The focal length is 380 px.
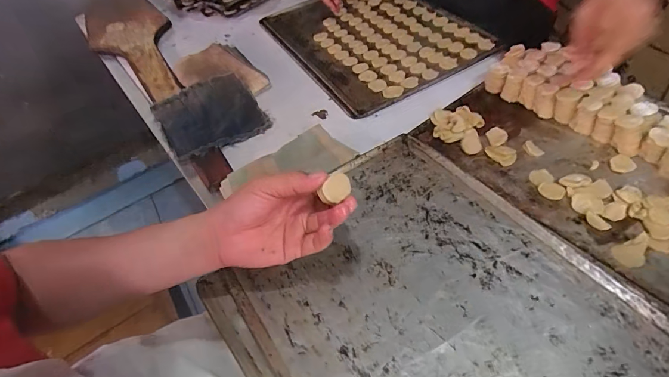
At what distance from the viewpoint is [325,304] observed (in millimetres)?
410

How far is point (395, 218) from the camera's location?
477 mm

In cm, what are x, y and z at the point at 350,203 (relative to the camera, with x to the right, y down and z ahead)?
(1.5, 1.4, 33.8)

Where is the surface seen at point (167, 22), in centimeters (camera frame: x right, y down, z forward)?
(-44.6, -44.4, 100.7)

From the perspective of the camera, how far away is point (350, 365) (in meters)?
0.366

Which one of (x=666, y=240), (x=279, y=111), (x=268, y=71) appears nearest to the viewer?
(x=666, y=240)

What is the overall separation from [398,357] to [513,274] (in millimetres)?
155

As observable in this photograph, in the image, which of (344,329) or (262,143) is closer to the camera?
(344,329)

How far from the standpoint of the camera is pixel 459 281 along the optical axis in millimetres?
412

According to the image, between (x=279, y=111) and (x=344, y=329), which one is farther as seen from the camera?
(x=279, y=111)

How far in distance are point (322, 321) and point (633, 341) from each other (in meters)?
0.293

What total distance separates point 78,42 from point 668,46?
207.5 centimetres

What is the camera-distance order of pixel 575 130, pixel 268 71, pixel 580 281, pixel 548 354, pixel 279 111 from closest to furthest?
pixel 548 354 < pixel 580 281 < pixel 575 130 < pixel 279 111 < pixel 268 71

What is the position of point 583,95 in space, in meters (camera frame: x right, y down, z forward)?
(0.373, -0.139, 0.565)

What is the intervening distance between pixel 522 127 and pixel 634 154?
0.149m

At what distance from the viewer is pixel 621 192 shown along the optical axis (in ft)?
1.585

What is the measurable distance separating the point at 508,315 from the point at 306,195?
0.237 m

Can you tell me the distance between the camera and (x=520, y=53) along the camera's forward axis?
0.649 metres

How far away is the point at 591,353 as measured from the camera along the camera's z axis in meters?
0.348

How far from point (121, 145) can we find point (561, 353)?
1.528 meters

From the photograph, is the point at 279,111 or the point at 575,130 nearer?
the point at 575,130

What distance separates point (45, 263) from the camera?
0.382 meters

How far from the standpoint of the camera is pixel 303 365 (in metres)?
0.367
